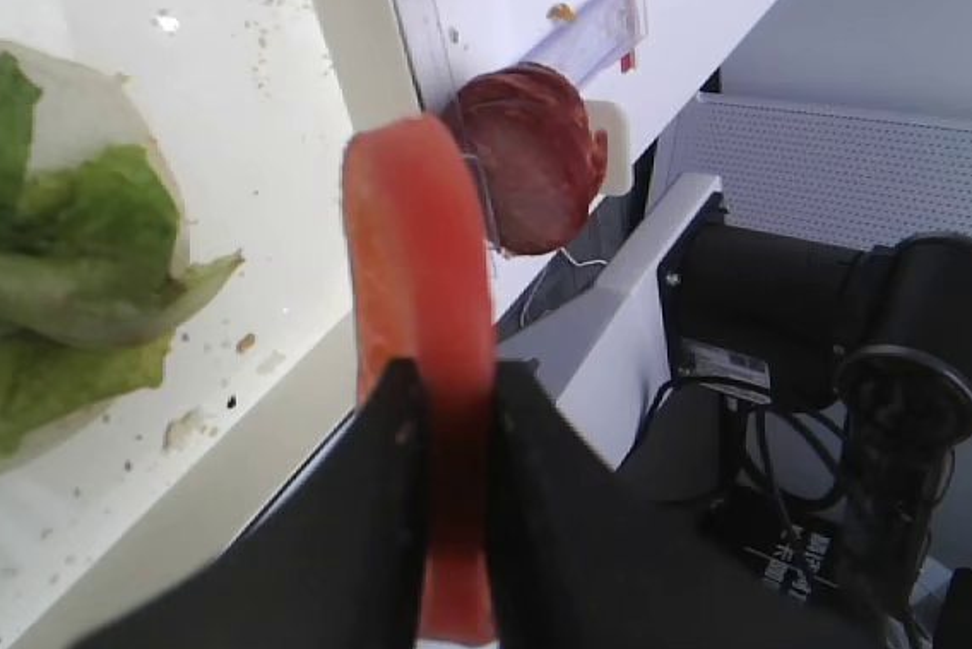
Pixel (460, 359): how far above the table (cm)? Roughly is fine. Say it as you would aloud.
Thirteen centimetres
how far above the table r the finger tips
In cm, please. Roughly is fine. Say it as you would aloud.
Twelve centimetres
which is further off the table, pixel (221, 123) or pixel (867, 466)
Pixel (867, 466)
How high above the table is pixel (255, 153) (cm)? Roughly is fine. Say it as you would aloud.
Zero centimetres
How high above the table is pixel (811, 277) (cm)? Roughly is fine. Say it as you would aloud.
Nine centimetres
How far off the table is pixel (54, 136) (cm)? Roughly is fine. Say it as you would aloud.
Two centimetres
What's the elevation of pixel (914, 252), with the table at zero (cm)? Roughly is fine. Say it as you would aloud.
Thirteen centimetres
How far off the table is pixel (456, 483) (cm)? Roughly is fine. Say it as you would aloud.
Thirteen centimetres
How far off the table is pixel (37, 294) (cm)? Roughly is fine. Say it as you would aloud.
Four centimetres
